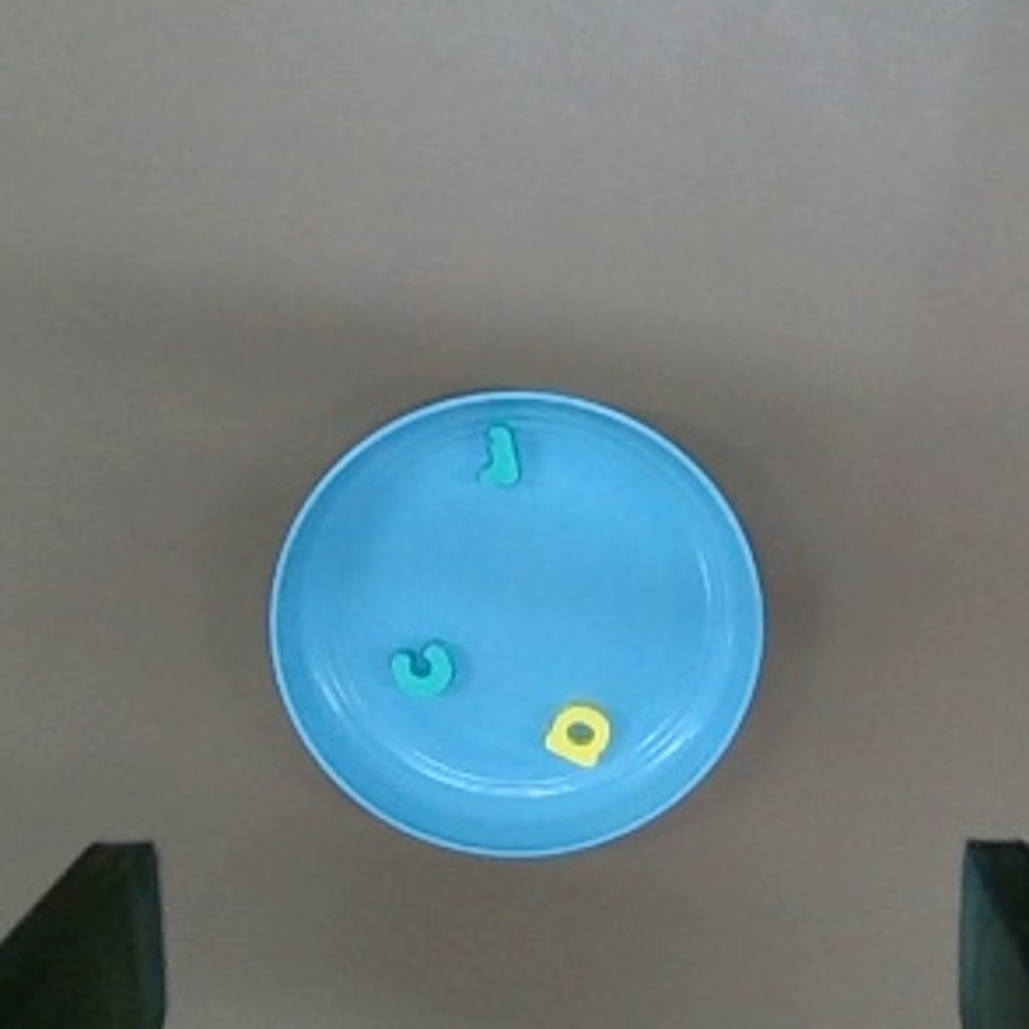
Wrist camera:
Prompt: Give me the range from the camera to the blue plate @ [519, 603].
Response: 56.7 cm

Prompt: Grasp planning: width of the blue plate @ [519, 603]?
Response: 19.8 cm

